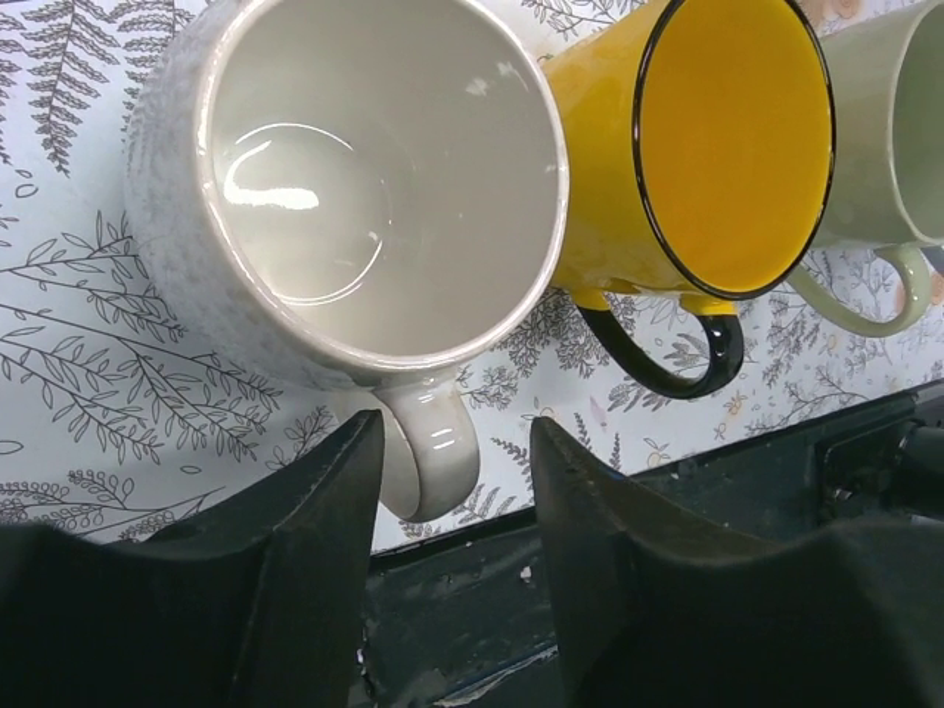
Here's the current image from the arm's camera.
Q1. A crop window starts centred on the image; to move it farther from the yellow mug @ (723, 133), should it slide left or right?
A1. left

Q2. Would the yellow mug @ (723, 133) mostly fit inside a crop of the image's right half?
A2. yes

